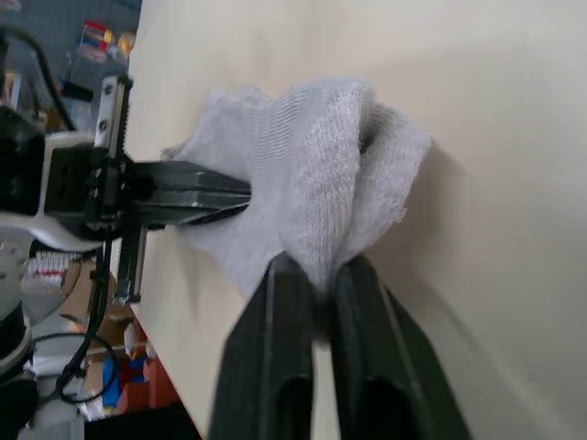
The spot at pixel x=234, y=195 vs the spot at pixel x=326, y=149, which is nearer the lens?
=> spot at pixel x=326, y=149
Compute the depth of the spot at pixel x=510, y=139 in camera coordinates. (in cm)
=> 8
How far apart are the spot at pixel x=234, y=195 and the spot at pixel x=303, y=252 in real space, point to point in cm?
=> 8
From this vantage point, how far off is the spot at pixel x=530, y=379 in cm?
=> 7
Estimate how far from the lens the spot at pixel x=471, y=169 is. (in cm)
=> 9
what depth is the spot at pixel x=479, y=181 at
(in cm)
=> 9
